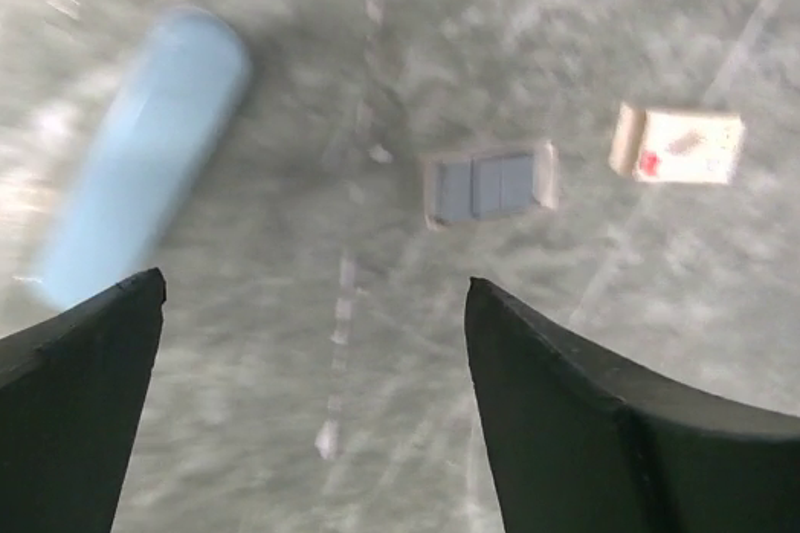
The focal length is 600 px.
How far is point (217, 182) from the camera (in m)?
0.230
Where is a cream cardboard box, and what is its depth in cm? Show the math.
Pixel: (686, 147)
Edges: (614, 141), (739, 152)
Span in pixels = √((739 - 614)² + (152 - 141)²) = 125 px
Physical span ≈ 5.8 cm
Distance from the camera = focal length · physical span / span in pixels = 600 · 5.8 / 125 = 27.8 cm
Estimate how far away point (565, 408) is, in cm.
8.2
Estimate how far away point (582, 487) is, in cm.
7.7
